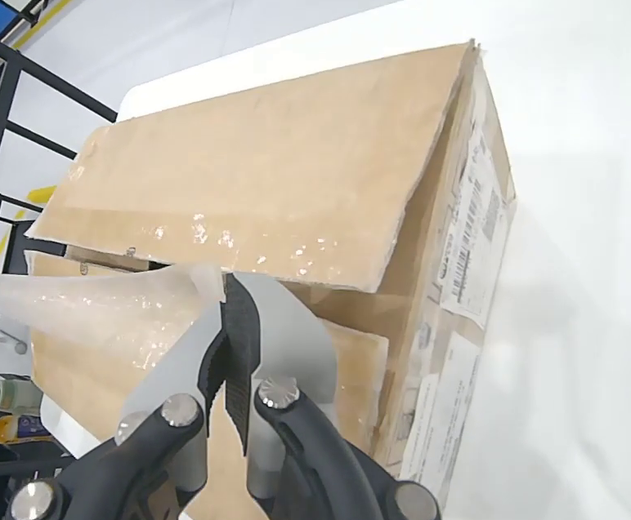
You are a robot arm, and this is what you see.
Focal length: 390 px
Need depth of the spot at (410, 417) from the camera.
Answer: 0.171 metres
Compute the depth of the spot at (171, 213) in camera coordinates.
Answer: 0.223 metres
What's the distance to the spot at (232, 255) from the camera position?
Answer: 0.183 metres
In the actual world, the spot at (199, 155) is how far from the spot at (54, 395)?
Answer: 0.218 metres
